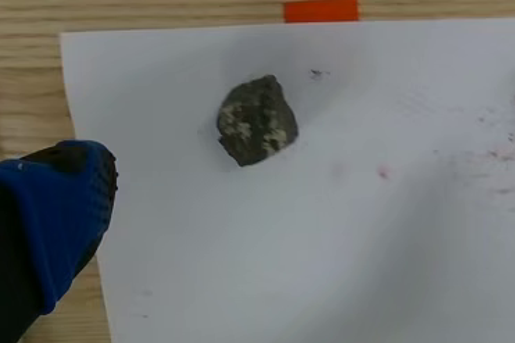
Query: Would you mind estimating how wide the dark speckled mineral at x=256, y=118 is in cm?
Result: Approx. 1.9cm
